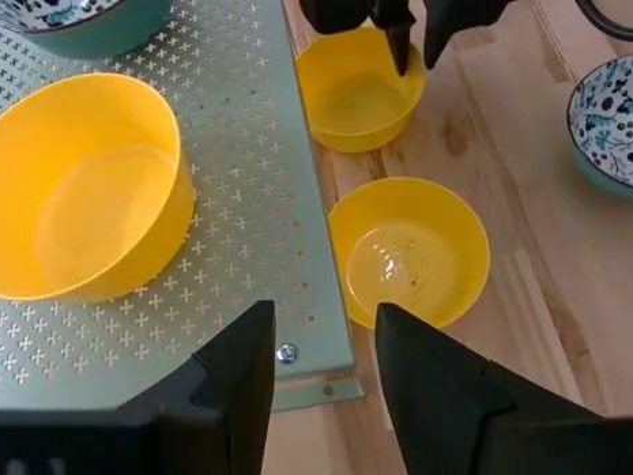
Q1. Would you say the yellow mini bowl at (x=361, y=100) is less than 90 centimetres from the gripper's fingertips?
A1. yes

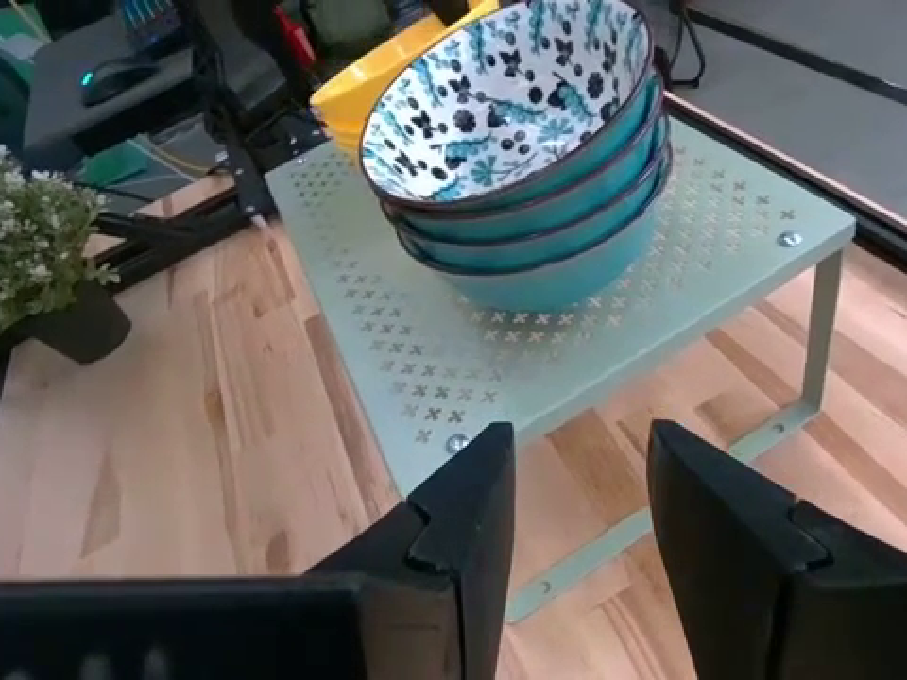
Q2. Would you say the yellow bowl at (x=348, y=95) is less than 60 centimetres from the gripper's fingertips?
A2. yes

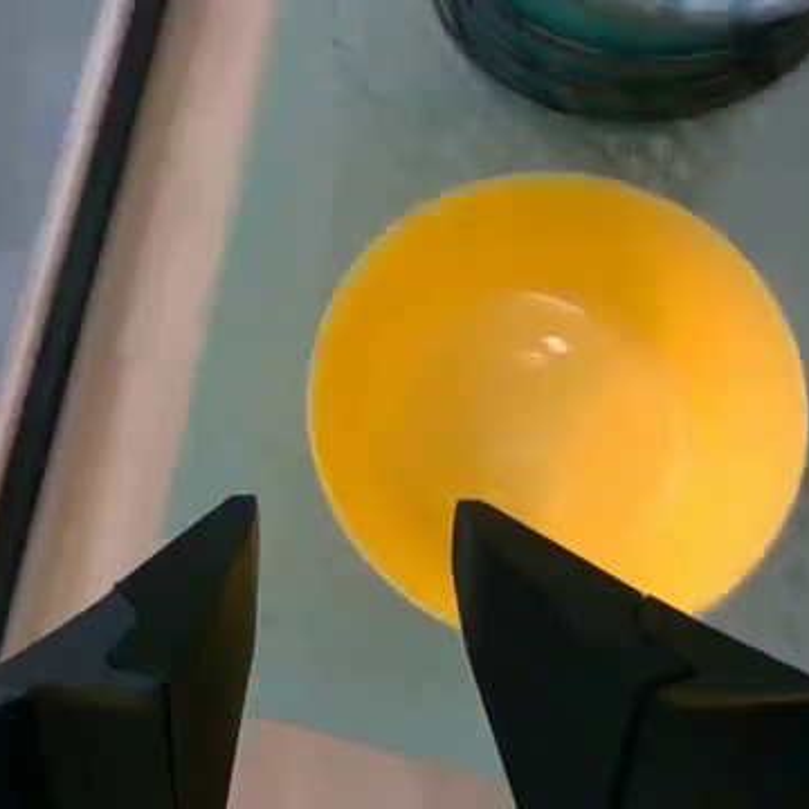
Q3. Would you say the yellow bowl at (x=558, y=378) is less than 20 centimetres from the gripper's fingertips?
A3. yes

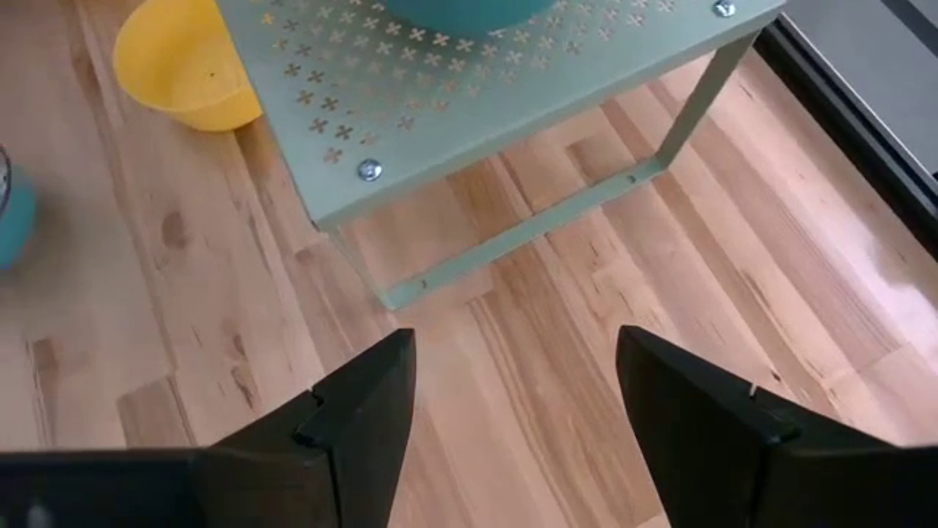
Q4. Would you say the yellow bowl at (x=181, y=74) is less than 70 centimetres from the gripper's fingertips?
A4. yes

